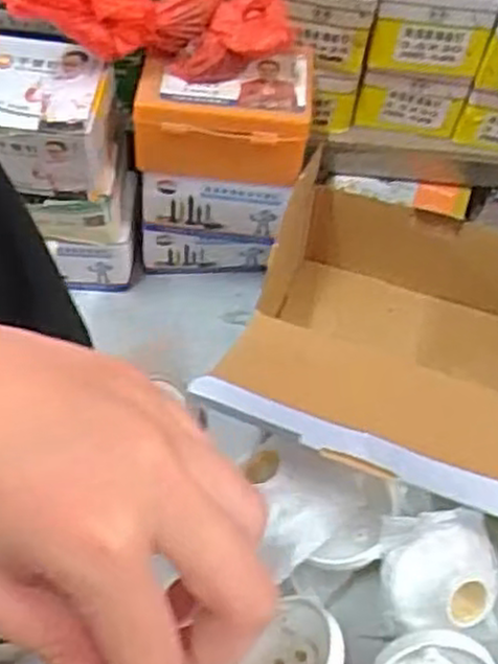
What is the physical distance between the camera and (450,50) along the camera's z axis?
0.570 m

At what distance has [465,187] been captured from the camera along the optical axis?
68.5 cm

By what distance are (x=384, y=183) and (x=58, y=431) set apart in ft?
1.858

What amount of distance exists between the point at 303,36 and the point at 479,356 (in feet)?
1.005

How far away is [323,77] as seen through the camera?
60.7cm

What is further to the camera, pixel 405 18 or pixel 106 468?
pixel 405 18

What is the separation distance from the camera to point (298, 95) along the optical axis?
53.7 cm

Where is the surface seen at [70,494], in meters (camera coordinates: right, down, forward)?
(-0.038, 0.034, 0.161)

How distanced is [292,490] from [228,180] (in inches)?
9.03

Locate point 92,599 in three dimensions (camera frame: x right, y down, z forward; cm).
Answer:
(-3.3, 5.6, 16.1)

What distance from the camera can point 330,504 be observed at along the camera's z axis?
546 mm

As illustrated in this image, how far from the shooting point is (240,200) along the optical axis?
59.1 centimetres

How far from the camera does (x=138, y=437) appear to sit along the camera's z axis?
177 millimetres

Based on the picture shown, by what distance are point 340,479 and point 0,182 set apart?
32.7 cm

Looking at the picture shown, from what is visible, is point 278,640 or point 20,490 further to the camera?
point 278,640

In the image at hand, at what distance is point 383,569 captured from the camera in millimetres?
535

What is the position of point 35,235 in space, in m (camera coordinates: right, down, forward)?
(-0.101, -0.045, 0.353)

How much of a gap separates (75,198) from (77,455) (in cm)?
42.5

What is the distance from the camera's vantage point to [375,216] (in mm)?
661

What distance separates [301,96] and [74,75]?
159 mm

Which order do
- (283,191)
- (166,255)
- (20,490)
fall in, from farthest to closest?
(166,255) → (283,191) → (20,490)

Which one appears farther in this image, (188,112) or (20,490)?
(188,112)

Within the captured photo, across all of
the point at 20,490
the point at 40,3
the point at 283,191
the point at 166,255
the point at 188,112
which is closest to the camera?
the point at 20,490
